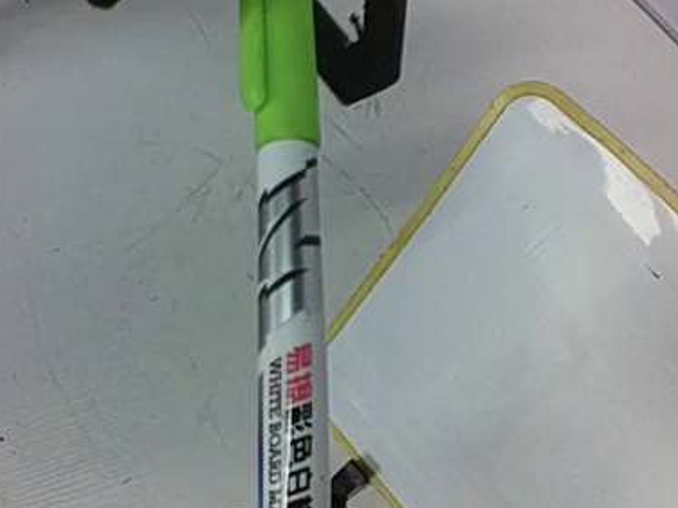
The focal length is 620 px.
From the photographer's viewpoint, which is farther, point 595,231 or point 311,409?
point 595,231

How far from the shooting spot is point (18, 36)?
0.495 meters

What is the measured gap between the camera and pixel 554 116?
23.3 centimetres

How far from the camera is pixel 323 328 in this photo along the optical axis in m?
0.091

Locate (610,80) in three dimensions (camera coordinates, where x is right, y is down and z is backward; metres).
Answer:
(0.255, -0.158, -0.527)

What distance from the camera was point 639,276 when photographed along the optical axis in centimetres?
22.2

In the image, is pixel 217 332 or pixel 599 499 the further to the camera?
pixel 217 332

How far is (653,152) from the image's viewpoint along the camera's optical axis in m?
0.489

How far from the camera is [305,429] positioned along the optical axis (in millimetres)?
85

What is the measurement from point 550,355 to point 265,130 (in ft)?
0.635

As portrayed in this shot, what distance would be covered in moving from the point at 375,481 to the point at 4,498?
0.712 ft

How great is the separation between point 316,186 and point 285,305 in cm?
2.0

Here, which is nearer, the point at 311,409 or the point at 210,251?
the point at 311,409

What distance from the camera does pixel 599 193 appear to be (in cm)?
22.7

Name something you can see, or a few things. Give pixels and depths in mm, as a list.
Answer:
- white whiteboard marker (282, 337): 89 mm

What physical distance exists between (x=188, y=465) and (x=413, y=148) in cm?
27.7

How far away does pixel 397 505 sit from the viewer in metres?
0.317

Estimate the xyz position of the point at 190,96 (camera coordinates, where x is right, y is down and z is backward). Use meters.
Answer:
(-0.117, -0.125, -0.472)
